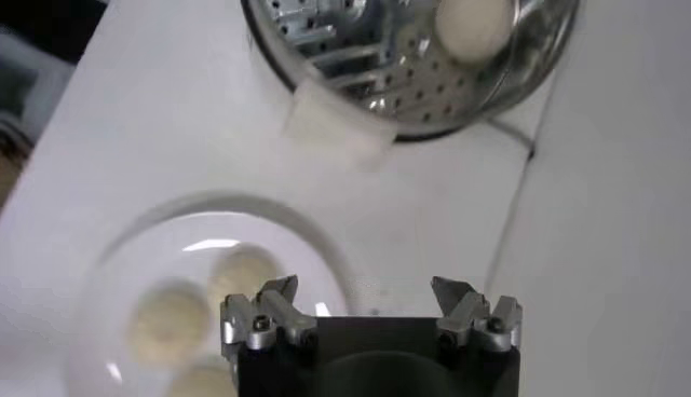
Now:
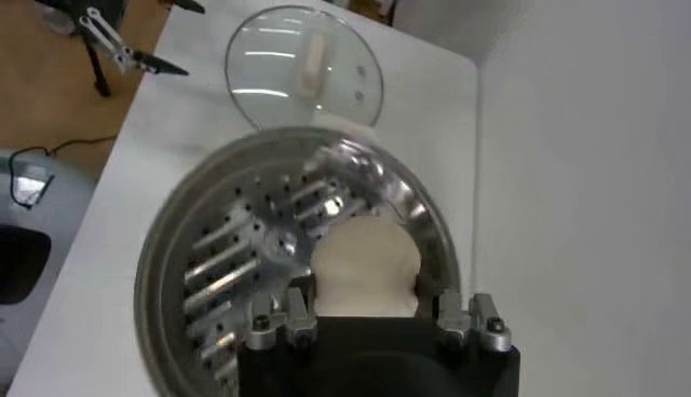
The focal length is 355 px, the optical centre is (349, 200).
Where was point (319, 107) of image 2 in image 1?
out of view
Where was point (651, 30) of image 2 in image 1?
out of view
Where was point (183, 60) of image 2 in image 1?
out of view
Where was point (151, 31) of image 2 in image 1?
out of view
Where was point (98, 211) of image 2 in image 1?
out of view
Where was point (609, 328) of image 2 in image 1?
out of view
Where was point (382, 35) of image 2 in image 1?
out of view
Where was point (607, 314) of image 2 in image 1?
out of view
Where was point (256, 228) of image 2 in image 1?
out of view
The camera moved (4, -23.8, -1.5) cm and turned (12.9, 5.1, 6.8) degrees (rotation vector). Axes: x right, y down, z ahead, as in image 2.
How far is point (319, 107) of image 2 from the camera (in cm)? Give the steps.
Match in image 1: out of view, so can't triangulate
Estimated depth ≈ 60.4 cm
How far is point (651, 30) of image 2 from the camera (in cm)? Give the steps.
Match in image 1: out of view, so can't triangulate
Estimated depth ≈ 42.0 cm
